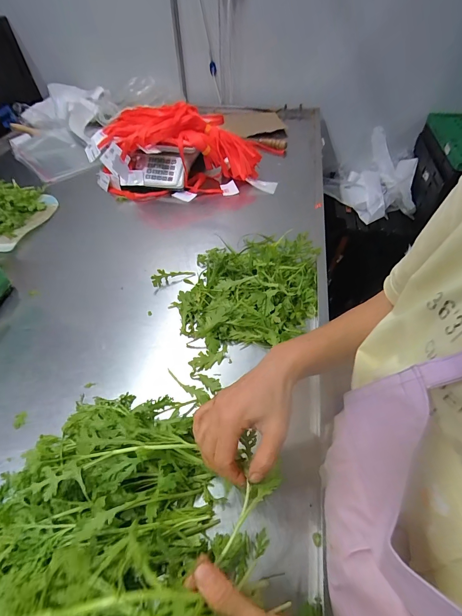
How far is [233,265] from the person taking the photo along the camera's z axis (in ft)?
1.94

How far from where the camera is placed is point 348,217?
1156mm

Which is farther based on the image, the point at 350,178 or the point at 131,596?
the point at 350,178

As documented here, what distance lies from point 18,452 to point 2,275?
13.16 inches

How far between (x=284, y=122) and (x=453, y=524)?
130.7 cm

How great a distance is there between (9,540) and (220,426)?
24.5 centimetres

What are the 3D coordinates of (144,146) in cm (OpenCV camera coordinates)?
(-21.4, -39.8, 77.2)

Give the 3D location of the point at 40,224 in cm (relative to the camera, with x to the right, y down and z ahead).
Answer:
(-44.9, -19.7, 73.6)

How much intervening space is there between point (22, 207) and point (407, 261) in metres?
0.83

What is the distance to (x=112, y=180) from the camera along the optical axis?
0.82m

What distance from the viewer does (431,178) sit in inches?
42.05

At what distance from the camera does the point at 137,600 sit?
20.8cm

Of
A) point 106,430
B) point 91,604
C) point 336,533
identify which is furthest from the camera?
point 106,430

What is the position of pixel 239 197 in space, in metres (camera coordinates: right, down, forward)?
(0.022, -0.299, 0.844)

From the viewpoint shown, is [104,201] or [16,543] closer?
[16,543]

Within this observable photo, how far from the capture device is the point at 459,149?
977 millimetres

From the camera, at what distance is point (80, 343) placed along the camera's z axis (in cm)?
53.9

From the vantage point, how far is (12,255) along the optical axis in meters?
0.67

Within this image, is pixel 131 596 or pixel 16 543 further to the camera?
pixel 16 543

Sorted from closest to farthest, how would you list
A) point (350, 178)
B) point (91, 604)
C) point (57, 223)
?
point (91, 604) → point (57, 223) → point (350, 178)

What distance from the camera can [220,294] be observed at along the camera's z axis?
0.57 m

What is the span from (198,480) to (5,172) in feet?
3.85

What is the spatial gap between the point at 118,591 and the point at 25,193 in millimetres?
852
